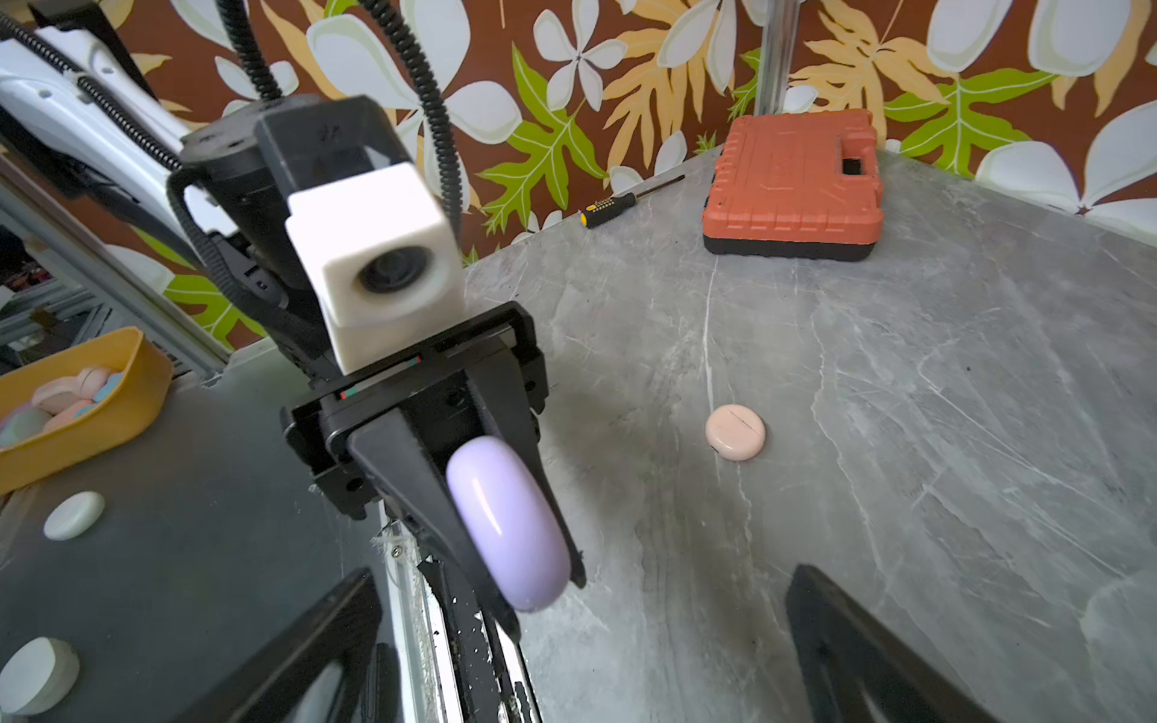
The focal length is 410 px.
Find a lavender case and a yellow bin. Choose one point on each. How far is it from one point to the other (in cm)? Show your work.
Lavender case: at (507, 520), depth: about 11.1 cm
Yellow bin: at (94, 401), depth: about 53.0 cm
Difference in the image plane: about 61.1 cm
Depth difference = 53.0 - 11.1 = 41.9 cm
Total distance = sqrt(difference in the image plane^2 + depth difference^2) = sqrt(61.1^2 + 41.9^2) = 74.1 cm
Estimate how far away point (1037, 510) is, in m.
0.292
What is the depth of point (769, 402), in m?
0.388
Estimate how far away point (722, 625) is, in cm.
28.8
